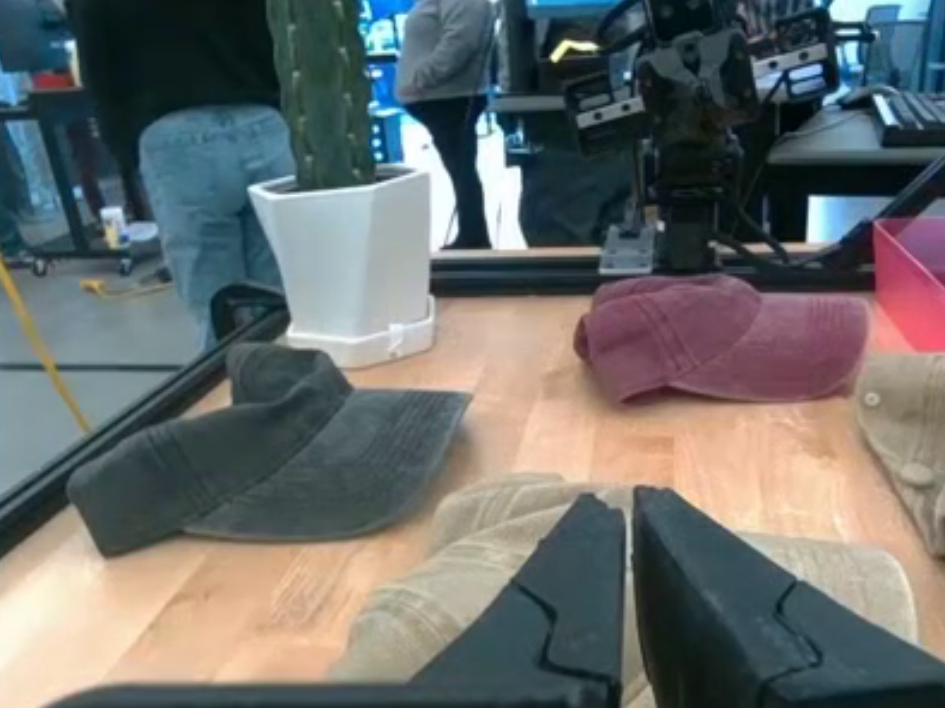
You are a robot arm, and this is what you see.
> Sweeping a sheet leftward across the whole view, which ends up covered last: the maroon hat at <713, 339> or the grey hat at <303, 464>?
The grey hat.
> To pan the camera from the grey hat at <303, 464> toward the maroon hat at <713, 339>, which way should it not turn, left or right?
Left.
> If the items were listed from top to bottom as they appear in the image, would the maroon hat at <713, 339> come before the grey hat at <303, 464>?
Yes.
